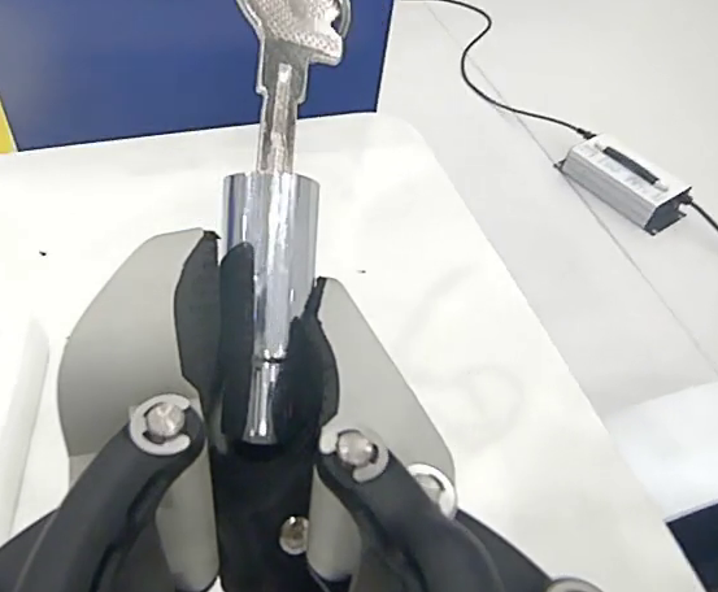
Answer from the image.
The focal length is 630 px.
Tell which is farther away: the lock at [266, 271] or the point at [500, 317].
the point at [500, 317]
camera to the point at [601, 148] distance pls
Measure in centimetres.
162.0 cm
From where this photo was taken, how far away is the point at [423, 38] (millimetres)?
2059 mm
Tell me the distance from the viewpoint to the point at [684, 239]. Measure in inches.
60.9 in
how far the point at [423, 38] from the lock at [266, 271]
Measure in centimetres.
213.4 cm
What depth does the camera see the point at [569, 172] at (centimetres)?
164.3 cm
